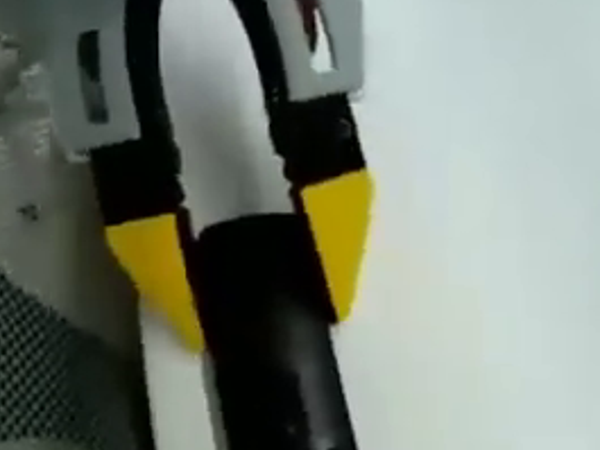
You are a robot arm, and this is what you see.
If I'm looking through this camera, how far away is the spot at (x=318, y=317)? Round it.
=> 14 centimetres
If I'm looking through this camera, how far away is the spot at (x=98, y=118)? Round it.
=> 12 centimetres
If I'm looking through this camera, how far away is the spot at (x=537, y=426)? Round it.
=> 14 centimetres
